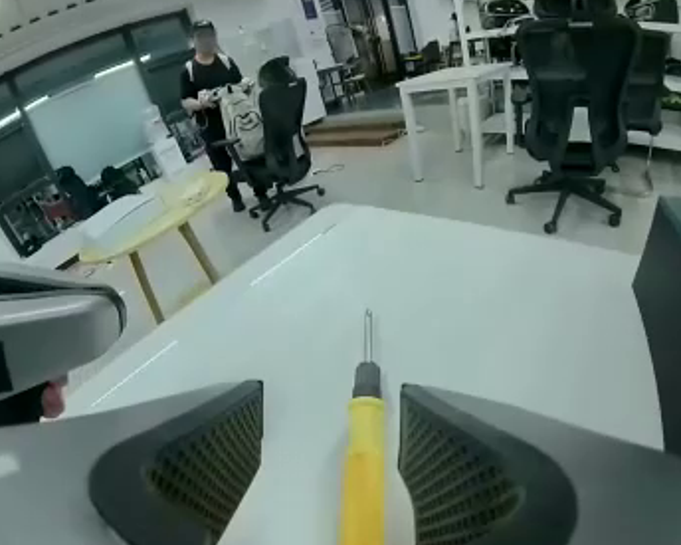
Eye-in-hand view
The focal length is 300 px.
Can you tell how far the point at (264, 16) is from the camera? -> 366 cm
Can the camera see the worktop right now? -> yep
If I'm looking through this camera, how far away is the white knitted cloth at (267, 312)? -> can't see any white knitted cloth
